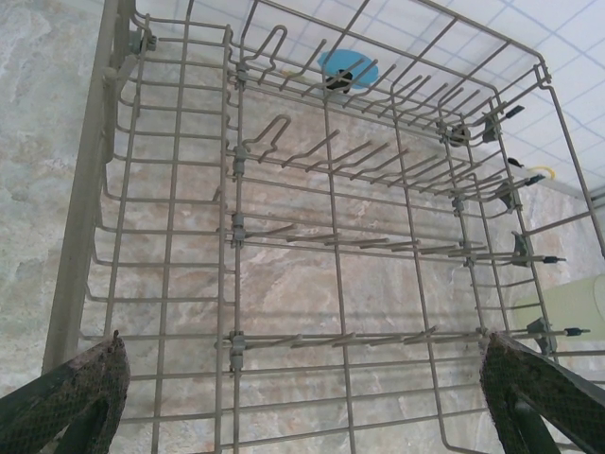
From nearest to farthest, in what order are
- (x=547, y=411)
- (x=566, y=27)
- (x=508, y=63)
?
(x=547, y=411)
(x=566, y=27)
(x=508, y=63)

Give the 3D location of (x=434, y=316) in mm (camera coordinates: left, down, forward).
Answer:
(-168, 110, 466)

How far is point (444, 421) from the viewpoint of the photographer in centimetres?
42.0

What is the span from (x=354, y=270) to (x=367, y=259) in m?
0.03

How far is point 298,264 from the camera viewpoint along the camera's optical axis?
0.41m

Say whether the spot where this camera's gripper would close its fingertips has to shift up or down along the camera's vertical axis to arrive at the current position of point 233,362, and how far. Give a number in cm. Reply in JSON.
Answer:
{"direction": "down", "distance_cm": 8.0}

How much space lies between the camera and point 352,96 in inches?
19.44

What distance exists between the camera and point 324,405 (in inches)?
14.48

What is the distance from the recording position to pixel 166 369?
320 millimetres

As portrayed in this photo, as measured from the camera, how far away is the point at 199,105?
1.389 ft

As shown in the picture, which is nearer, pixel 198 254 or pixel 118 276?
pixel 118 276

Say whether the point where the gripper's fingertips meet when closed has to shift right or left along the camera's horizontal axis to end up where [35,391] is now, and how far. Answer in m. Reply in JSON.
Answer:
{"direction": "left", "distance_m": 0.049}

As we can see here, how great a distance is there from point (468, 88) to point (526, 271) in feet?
0.97

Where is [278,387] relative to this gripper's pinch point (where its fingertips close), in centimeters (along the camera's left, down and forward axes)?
(2.3, 11.9, 25.8)

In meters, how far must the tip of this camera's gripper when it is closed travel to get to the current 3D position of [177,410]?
0.27

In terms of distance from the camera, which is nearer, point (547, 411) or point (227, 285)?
point (547, 411)

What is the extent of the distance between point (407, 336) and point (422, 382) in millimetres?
54

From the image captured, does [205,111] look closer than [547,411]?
No

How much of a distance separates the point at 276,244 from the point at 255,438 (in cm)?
18.7

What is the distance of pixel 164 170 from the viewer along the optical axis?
38.1 centimetres

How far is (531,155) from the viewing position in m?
0.68

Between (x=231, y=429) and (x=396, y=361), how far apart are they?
19.3 cm

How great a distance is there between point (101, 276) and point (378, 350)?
29.4 cm

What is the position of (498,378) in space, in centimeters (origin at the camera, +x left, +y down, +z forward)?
(-4.8, 3.6, 8.8)

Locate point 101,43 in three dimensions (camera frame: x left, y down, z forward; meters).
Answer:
(0.119, -0.111, 0.219)

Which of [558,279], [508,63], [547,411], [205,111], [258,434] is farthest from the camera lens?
[558,279]

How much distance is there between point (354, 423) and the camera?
37.4cm
